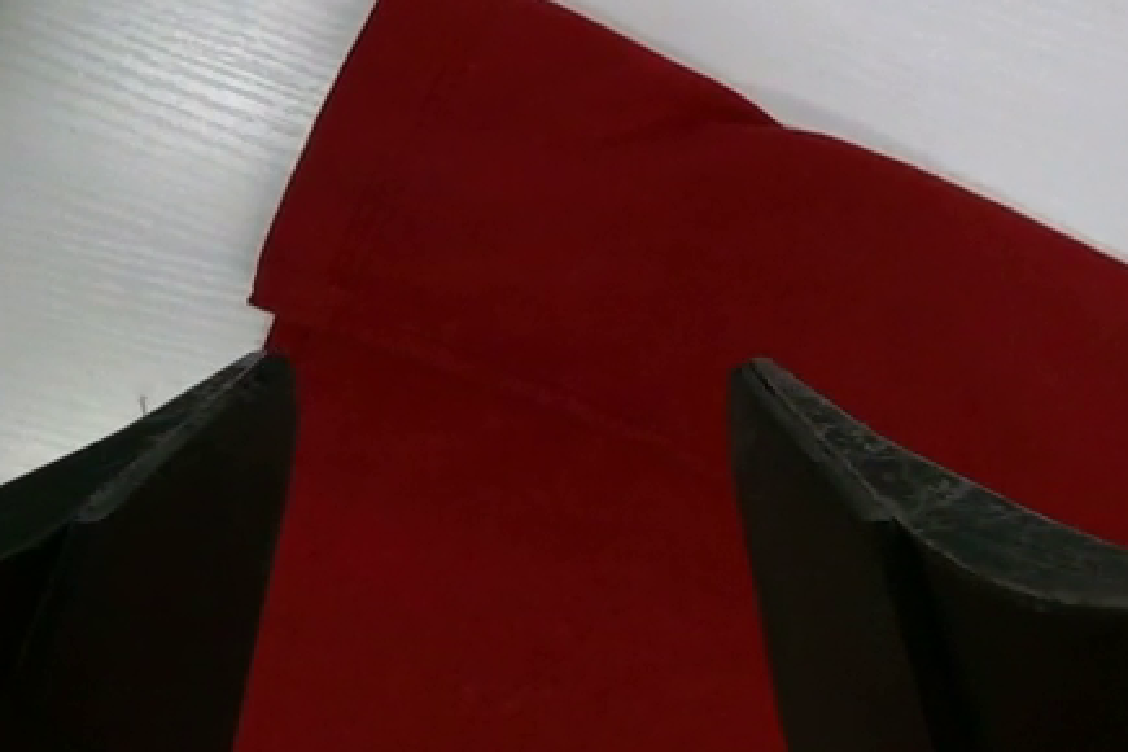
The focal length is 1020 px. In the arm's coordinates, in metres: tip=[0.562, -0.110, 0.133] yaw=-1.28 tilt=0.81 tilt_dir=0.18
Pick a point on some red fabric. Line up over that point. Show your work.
Red fabric: pixel (535, 242)
Spot straight below the gripper: (482, 288)
Error right in the image ~ 0.013 m
Error up in the image ~ 0.011 m
Image right, in the arm's axes = (cos(yaw), sin(yaw)) = (cos(-1.28), sin(-1.28)) = (0.287, -0.958)
Image up, in the arm's axes = (-sin(yaw), cos(yaw)) = (0.958, 0.287)
Move = error right * image right + error up * image up = 0.013 * (0.287, -0.958) + 0.011 * (0.958, 0.287) = (0.014, -0.009) m
Goal = tip + move = (0.562, -0.110) + (0.014, -0.009) = (0.576, -0.119) m
Length of the move = sqrt(0.014**2 + (-0.009)**2) = 0.017 m
Already lined up (within 0.02 m)? 0.017 < 0.02, so yes
